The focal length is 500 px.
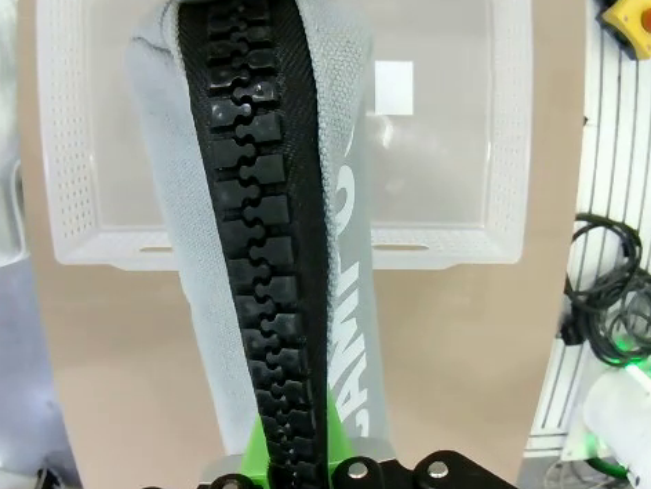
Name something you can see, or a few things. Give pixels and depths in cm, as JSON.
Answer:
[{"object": "black zipper", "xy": [259, 285], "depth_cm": 9.5}]

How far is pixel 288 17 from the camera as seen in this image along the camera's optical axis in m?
0.096

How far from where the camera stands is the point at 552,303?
512 mm

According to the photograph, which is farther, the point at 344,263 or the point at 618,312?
the point at 618,312

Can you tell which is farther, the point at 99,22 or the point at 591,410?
the point at 591,410

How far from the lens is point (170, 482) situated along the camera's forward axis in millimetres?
589

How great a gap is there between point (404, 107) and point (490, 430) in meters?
0.387

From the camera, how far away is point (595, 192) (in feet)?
2.001

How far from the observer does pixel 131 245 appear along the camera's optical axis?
455 mm

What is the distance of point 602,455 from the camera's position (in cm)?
69.6

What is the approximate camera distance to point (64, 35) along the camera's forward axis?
1.319ft

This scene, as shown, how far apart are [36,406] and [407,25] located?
183.9 centimetres

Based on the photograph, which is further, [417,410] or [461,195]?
[417,410]

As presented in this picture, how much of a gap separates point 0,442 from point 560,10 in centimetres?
228.8

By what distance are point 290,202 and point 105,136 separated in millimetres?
445

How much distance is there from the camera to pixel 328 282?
0.327ft

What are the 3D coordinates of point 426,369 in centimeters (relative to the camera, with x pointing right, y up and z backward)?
(11.4, -13.7, -53.6)

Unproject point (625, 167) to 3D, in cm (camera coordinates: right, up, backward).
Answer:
(41.3, 11.0, -59.9)
